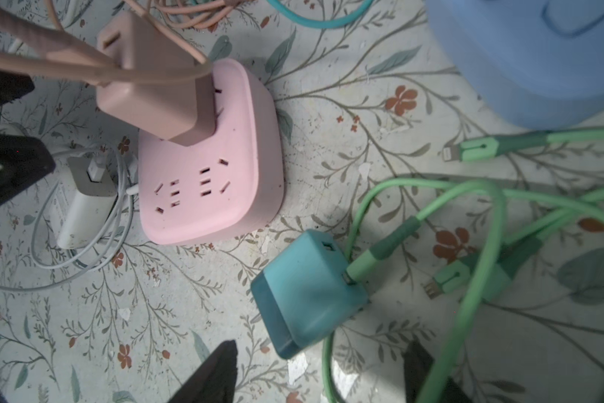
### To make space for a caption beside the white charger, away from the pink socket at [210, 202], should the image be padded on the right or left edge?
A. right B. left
B

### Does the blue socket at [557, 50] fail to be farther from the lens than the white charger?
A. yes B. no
A

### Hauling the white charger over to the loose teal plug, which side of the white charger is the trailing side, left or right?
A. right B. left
B

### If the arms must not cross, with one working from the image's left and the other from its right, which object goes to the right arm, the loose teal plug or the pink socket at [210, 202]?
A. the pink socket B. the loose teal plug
B

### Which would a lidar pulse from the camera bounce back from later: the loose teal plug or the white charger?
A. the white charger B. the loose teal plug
A

